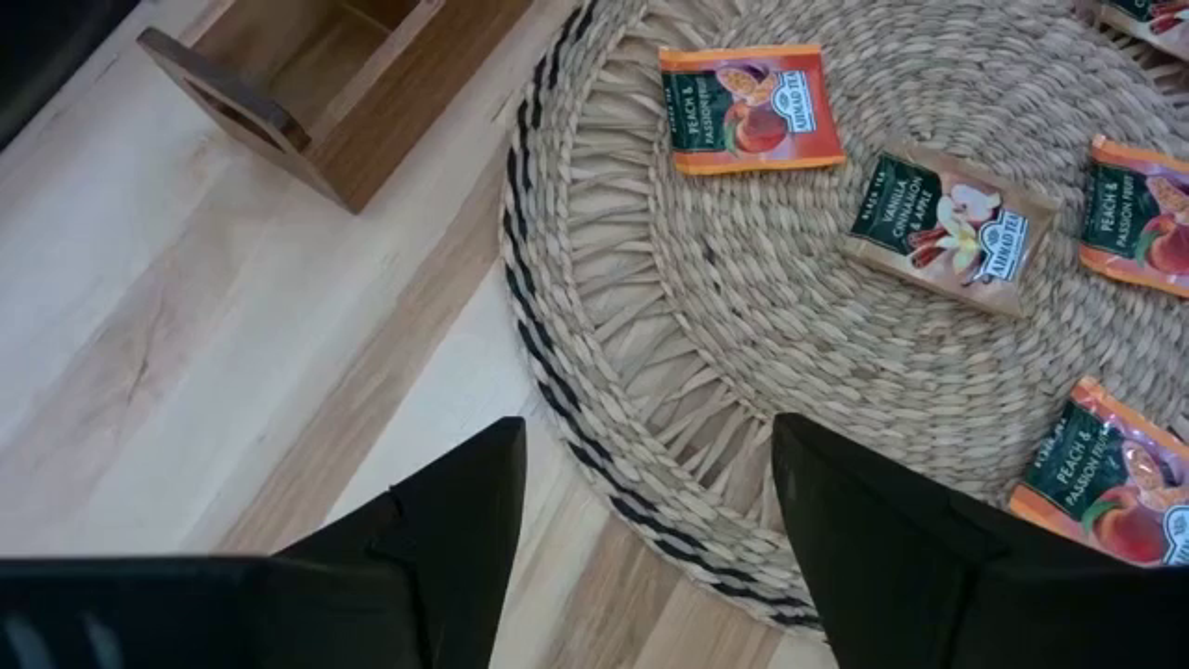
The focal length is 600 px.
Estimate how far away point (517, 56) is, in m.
0.282
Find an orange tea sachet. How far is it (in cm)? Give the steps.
Position in the image: (745, 93)
Endpoints: (667, 112), (826, 102)
Apparent size = sqrt((826 - 667)^2 + (112 - 102)^2) = 159 px
Actual size ≈ 7.1 cm
Distance = focal length * actual size / apparent size = 600 * 7.1 / 159 = 26.8 cm
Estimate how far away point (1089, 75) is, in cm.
27.6
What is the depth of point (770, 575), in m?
0.228
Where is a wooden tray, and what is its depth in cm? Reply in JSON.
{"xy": [324, 77], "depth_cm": 27.3}
